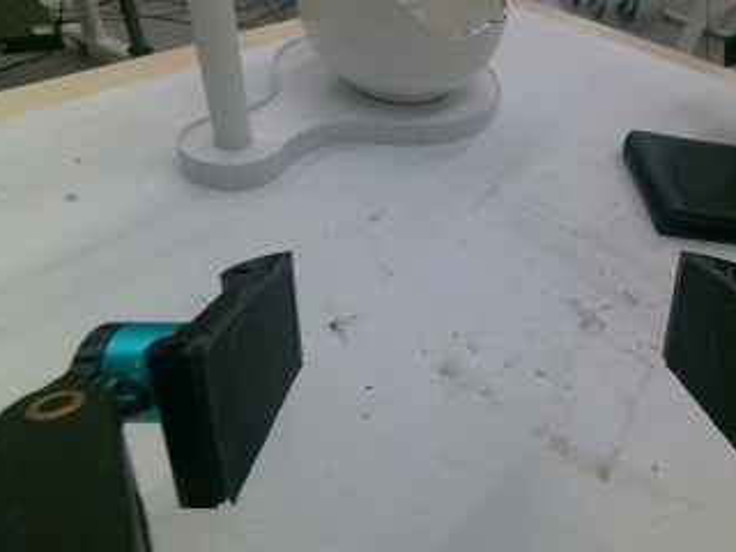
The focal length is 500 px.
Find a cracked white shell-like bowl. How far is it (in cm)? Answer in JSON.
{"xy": [405, 44], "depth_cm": 28.6}
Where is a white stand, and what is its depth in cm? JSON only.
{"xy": [332, 113], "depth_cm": 31.4}
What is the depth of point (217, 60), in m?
0.244
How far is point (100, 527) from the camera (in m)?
0.046
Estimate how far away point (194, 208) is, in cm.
25.3
